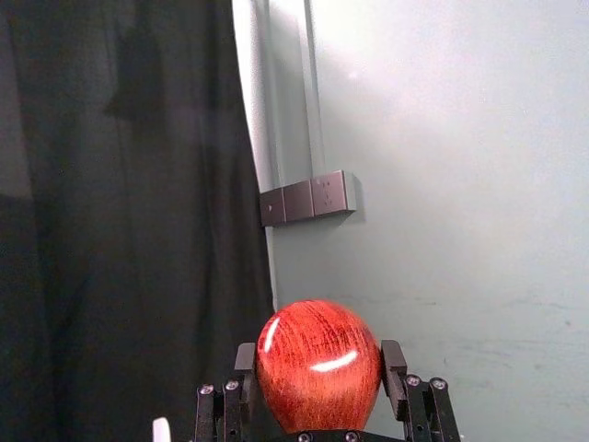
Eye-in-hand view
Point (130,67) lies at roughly 843 millimeters from the camera.
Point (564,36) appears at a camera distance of 554 millimeters.
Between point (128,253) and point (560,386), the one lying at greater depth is point (128,253).
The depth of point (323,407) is 136 millimeters.
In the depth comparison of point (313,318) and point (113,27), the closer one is point (313,318).
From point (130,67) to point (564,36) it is 855 millimeters.
